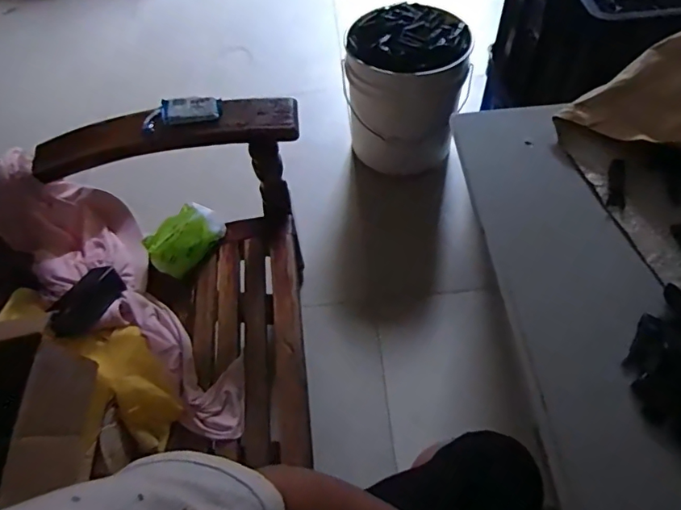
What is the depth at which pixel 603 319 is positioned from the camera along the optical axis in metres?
0.49

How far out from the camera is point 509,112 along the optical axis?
0.64m

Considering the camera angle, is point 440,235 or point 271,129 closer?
point 271,129

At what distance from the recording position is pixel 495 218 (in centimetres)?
57.7

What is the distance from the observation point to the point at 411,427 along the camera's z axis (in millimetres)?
903

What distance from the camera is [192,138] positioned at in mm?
728

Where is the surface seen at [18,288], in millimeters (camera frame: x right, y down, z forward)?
(-506, 53, 758)

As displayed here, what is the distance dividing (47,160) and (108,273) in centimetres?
19.5

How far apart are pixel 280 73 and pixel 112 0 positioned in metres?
0.64

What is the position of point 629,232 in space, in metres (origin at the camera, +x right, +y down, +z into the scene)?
(0.321, -0.025, 0.536)

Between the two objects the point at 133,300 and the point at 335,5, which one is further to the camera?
the point at 335,5

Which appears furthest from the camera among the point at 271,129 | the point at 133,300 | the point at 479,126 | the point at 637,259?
the point at 133,300

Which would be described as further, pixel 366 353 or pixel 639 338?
pixel 366 353

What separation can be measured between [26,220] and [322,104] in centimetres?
86.1

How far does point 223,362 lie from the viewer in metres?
0.75

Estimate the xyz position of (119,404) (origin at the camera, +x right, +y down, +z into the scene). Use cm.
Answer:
(-30.3, 20.5, 66.4)

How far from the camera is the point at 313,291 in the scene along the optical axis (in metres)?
1.10

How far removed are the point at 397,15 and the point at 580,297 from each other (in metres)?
0.78

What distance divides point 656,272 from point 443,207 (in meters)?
0.66

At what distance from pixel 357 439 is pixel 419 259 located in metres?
0.44

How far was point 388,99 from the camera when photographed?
109.1 centimetres

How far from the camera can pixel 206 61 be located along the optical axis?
1681 millimetres

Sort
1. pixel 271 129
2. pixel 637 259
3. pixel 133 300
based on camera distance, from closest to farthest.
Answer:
pixel 637 259
pixel 271 129
pixel 133 300
